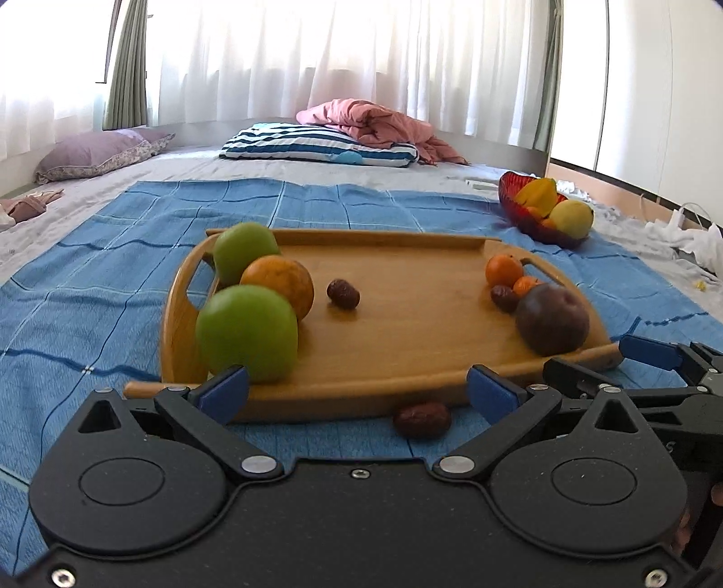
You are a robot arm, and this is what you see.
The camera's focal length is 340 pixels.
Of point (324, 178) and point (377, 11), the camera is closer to point (324, 178).
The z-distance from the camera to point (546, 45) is 4.6 feet.
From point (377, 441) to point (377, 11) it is 6.0 feet.
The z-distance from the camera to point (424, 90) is 4.9 feet.
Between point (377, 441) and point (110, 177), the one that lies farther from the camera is point (110, 177).
